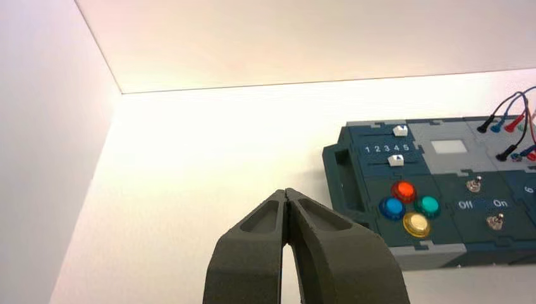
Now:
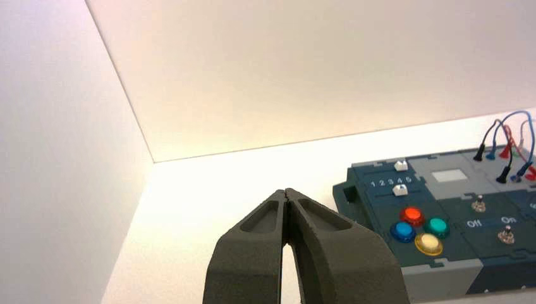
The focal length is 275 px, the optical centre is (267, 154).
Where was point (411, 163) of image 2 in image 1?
[411, 127]
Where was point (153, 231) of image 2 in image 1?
[122, 177]
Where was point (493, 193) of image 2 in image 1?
[490, 172]
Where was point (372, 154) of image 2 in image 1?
[368, 104]
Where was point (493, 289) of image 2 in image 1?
[464, 264]
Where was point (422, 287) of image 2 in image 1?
[401, 264]
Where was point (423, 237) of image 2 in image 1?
[412, 216]
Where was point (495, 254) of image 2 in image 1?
[480, 240]
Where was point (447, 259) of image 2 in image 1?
[432, 242]
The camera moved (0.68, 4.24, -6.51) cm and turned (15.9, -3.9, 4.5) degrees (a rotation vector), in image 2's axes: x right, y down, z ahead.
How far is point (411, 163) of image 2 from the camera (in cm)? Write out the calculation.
Same point in image 1: (411, 127)
Lens distortion: small
Without the rotation = (411, 127) rotated by (-15.9, 3.9, -4.5) degrees = (437, 192)
Parallax in y = 192 - 163 = 29 px
Pixels from centre = 192 - 154 = 38 px
Depth = (focal length * move down - pixels from centre * move ahead) / parallax = (275 * 4.24 - 38 * (-6.51)) / 29 = (1166 - (-247.38)) / 29 = 1413.38 / 29 = 48.7 cm
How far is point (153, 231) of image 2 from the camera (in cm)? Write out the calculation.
Same point in image 1: (122, 177)
Lens distortion: small
Without the rotation = (122, 177) rotated by (-15.9, 3.9, -4.5) degrees = (142, 267)
Parallax in y = 267 - 231 = 36 px
Pixels from centre = 267 - 154 = 113 px
Depth = (focal length * move down - pixels from centre * move ahead) / parallax = (275 * 4.24 - 113 * (-6.51)) / 36 = (1166 - (-735.63)) / 36 = 1901.63 / 36 = 52.8 cm
